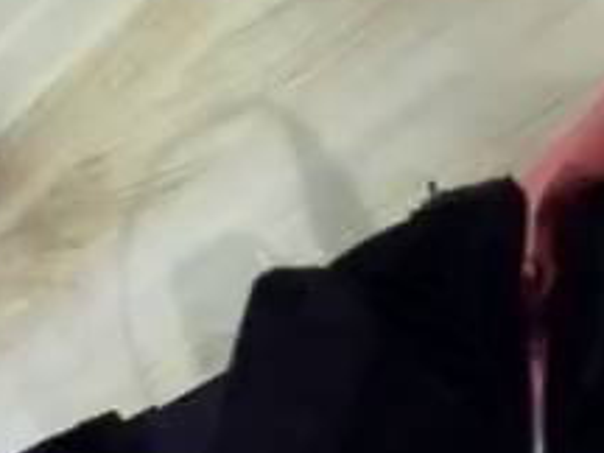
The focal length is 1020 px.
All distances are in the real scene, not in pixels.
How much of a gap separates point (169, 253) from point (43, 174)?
3.99 inches

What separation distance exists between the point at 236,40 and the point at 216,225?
0.305ft

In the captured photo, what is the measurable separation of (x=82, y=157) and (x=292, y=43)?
0.515 ft

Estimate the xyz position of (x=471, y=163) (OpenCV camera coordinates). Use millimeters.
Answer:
(72, -27, 435)

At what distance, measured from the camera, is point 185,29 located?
530 millimetres

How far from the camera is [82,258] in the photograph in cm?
60.1

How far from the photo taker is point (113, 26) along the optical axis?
56.2 centimetres

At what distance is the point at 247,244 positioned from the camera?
0.523 meters

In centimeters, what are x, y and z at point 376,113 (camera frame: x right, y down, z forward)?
(3.3, -5.1, 46.3)

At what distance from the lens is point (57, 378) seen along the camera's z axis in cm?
62.6

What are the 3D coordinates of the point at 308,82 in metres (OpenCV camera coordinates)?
(0.003, -0.067, 0.485)

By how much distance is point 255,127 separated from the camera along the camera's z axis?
0.509 m

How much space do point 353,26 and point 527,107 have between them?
3.76 inches

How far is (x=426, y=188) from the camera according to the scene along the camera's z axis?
17.73 inches

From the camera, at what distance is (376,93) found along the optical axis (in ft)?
1.514

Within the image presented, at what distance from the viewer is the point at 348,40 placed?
0.467m
